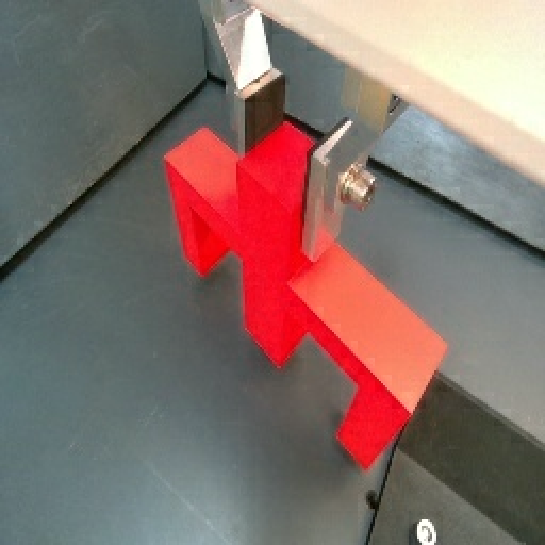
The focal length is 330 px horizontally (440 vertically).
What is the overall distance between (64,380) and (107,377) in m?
0.027

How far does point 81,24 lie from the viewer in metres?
0.278

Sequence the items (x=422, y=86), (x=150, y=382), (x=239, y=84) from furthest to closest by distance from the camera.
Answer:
(x=150, y=382)
(x=239, y=84)
(x=422, y=86)

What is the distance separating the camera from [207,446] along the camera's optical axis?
0.644 ft

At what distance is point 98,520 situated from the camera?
177 mm

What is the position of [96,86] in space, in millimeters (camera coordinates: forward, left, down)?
(286, 146, -122)

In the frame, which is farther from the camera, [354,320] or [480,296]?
[480,296]

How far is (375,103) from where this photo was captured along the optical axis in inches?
4.12

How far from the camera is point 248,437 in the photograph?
0.653 feet

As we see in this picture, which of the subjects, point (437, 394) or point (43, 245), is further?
point (43, 245)

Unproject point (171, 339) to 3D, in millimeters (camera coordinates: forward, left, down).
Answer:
(227, 64, 33)

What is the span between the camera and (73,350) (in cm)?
22.0

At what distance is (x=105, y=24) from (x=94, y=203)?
12.0 cm

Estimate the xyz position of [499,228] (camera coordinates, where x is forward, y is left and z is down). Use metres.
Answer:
(0.279, -0.197, -0.029)

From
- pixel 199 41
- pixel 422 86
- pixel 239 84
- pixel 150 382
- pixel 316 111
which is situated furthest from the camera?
pixel 199 41

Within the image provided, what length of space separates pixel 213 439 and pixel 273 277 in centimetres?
8.5

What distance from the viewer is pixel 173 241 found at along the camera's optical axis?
0.265 metres

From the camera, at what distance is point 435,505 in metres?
0.180

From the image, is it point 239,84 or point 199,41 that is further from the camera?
point 199,41

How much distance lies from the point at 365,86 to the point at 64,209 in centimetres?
25.4

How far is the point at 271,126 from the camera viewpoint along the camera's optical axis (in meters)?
0.155

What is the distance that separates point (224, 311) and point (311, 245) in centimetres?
11.1

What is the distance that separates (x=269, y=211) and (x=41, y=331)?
0.181 meters
